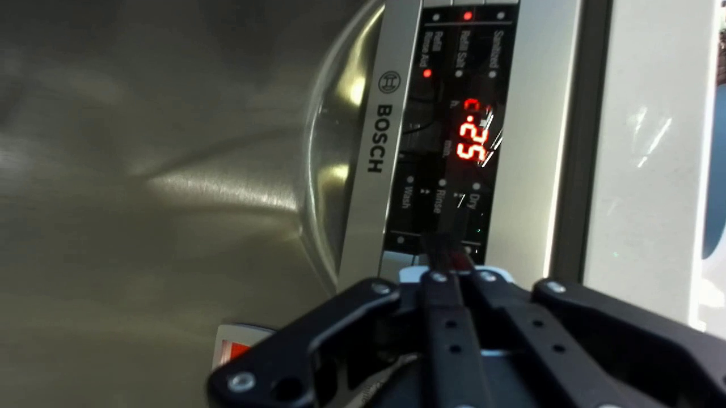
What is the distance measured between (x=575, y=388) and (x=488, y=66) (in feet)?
0.497

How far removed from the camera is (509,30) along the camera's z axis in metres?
0.189

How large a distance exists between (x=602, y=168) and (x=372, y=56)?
0.404ft

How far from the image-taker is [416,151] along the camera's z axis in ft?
0.637

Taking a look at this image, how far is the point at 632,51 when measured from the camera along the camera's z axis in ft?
0.594

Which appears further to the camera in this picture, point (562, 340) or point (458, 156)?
point (458, 156)

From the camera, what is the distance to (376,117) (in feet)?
0.665

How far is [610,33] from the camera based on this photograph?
186 mm

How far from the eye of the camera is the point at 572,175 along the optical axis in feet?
0.595

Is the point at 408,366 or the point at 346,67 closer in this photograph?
the point at 408,366

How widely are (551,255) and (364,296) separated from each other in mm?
99

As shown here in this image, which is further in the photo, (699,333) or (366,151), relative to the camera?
(366,151)

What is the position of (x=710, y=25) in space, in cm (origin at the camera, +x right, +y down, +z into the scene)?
(14.2, -7.5, 17.1)

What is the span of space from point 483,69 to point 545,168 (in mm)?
53

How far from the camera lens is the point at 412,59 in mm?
201

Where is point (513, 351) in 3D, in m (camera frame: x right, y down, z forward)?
(0.034, 0.033, 0.096)

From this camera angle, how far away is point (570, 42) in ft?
0.591

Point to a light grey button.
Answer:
(396, 261)
